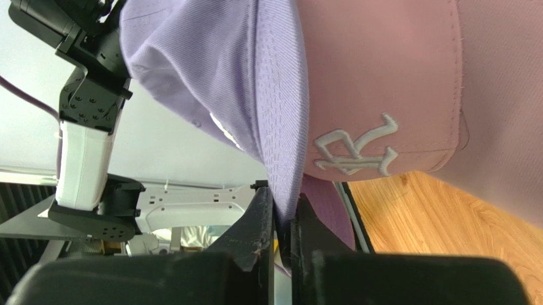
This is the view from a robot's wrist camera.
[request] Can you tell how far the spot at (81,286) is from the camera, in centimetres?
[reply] About 3 centimetres.
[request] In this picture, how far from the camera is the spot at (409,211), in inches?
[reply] About 16 inches.
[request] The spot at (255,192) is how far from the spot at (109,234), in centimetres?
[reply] About 24 centimetres.
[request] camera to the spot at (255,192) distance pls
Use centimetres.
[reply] About 58 centimetres.
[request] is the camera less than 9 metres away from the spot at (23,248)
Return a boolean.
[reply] True
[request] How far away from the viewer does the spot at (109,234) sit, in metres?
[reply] About 0.54 metres.
